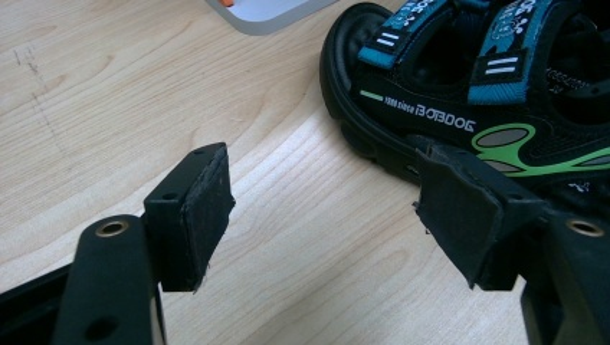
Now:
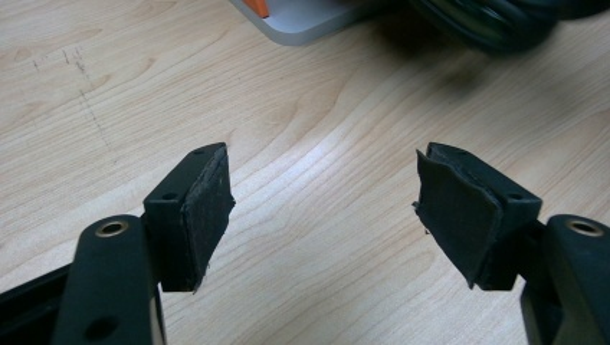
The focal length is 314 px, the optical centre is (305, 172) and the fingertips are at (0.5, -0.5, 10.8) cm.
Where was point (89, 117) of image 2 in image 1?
[42, 122]
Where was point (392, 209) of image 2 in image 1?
[363, 206]
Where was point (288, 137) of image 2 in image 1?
[254, 134]
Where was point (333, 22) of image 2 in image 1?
[302, 7]
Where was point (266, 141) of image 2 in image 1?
[231, 139]
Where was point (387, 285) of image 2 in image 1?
[357, 289]
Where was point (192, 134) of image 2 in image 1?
[152, 135]
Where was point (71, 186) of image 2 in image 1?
[21, 197]
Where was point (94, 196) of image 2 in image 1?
[46, 207]
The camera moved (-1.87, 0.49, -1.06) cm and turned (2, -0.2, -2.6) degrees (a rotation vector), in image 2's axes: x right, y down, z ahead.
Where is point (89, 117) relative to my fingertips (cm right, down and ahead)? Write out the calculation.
In image 1: (42, 122)
Lens distortion: small
With the camera's turn undone = (42, 122) rotated by (-2, 0.2, 2.6) degrees = (48, 122)
Shift in x = 48 - 89 = -41 px
Pixels from centre = 48 - 305 = -257 px
Depth = (focal length * move right - pixels from centre * move ahead) / shift = (314 * (-1.87) - (-257) * (-1.06)) / (-41) = (-587.18 - 272.42) / (-41) = -859.6 / (-41) = 21.0 cm
Right of the camera ~ -14.6 cm
Down from the camera ~ -3.8 cm
Offset = (right, down, depth) - fingertips = (-14.6, -3.8, 21.0) - (0.5, -0.5, 10.8) = (-15.1, -3.3, 10.2) cm
Between the fingers? no
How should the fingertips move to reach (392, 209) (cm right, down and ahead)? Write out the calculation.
In image 1: (363, 206)
Lens distortion: small
With the camera's turn undone = (363, 206) rotated by (-2, 0.2, 2.6) degrees = (363, 220)
Shift in x = 363 - 392 = -29 px
Pixels from centre = 363 - 305 = 58 px
Depth = (focal length * move right - pixels from centre * move ahead) / shift = (314 * (-1.87) - 58 * (-1.06)) / (-29) = (-587.18 - (-61.48)) / (-29) = -525.7 / (-29) = 18.1 cm
Right of the camera = (x - centre x) * depth / focal length = (392 - 305) * 18.1 / 314 = 5.0 cm
Down from the camera = (y - centre y) * depth / focal length = (209 - 172) * 18.1 / 314 = 2.1 cm
Offset = (right, down, depth) - fingertips = (5.0, 2.1, 18.1) - (0.5, -0.5, 10.8) = (4.5, 2.6, 7.3) cm
Between the fingers? no
